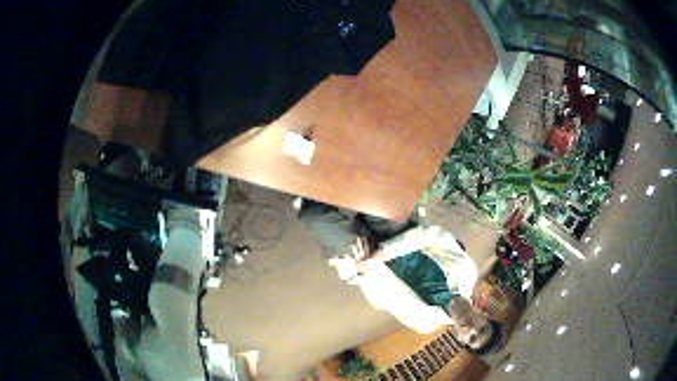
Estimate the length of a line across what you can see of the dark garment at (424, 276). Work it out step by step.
Real size ≈ 16.0 cm
Endpoints: (413, 288), (436, 264)
Size in the image = sqrt((436 - 413)^2 + (288 - 264)^2) = 33 px
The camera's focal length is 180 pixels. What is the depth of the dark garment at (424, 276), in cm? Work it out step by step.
Distance from the camera = focal length * real size / size in the image = 180 * 16.0 / 33 = 87.3 cm
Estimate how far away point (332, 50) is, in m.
0.211
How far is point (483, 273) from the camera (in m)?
6.087
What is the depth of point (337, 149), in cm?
31.3
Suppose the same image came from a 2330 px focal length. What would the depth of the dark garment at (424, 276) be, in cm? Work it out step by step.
Distance from the camera = focal length * real size / size in the image = 2330 * 16.0 / 33 = 1129.7 cm
